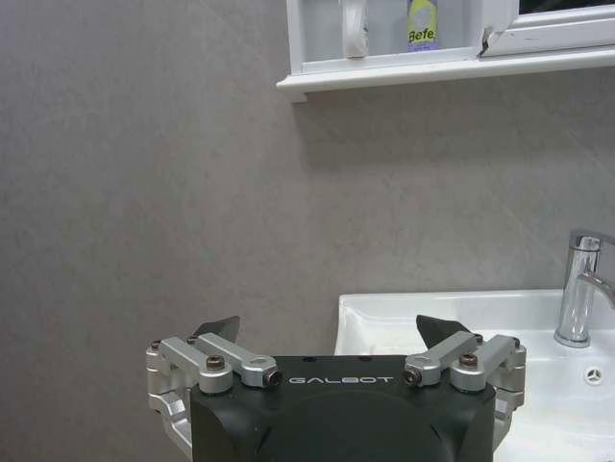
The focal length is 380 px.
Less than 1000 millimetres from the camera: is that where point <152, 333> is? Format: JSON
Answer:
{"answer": true}
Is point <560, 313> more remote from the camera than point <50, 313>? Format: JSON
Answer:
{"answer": false}
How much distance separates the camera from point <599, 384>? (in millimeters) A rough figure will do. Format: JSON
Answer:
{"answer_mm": 583}
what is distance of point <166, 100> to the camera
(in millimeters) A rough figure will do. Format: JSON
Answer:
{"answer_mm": 711}
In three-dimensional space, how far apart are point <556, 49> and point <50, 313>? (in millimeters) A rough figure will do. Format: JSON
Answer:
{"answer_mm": 1071}
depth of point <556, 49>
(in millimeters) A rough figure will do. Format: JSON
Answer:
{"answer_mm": 520}
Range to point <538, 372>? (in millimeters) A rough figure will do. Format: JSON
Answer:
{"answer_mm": 596}
